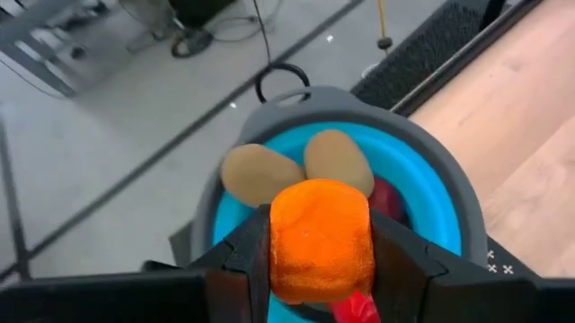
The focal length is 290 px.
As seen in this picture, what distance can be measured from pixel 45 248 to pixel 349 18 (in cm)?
223.9

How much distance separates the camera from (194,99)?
1846 mm

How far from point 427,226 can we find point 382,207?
3.5 cm

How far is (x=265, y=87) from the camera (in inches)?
67.93

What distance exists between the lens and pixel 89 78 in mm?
2232

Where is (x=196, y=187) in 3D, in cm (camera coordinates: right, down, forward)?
(-49.5, 12.1, 154.0)

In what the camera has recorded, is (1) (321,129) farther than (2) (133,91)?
No

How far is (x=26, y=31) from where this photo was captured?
179.5 cm

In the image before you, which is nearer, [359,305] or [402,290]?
[402,290]

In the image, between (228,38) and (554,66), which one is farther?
(228,38)

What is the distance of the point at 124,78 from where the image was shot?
2.13 meters

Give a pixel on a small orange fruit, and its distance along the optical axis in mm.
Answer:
(321, 237), 90 mm

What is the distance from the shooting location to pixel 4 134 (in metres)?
2.16

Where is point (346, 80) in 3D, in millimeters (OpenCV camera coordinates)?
(316, -470, 1623)

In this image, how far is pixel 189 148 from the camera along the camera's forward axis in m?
1.67

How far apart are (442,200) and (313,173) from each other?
94 mm

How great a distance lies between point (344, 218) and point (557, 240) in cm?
40.0

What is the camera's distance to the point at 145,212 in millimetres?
1544
